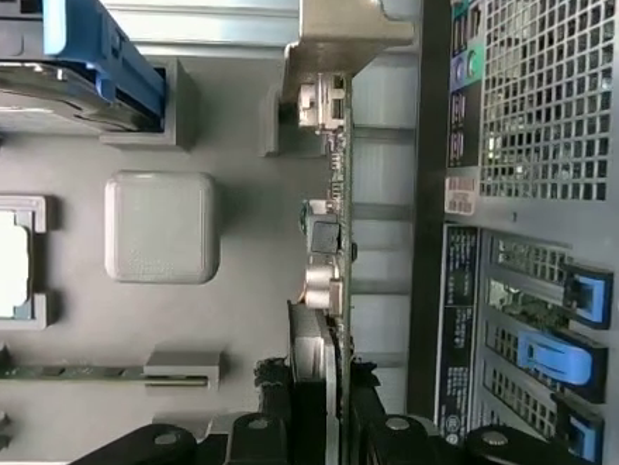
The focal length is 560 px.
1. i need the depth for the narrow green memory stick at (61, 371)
About 267mm
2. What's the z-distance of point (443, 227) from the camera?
About 277mm
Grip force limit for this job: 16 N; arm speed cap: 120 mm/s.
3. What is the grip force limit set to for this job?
16 N
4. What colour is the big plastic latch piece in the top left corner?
Blue
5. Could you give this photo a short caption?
Robot gripper holding a circuit board
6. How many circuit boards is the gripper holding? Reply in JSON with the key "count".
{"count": 1}
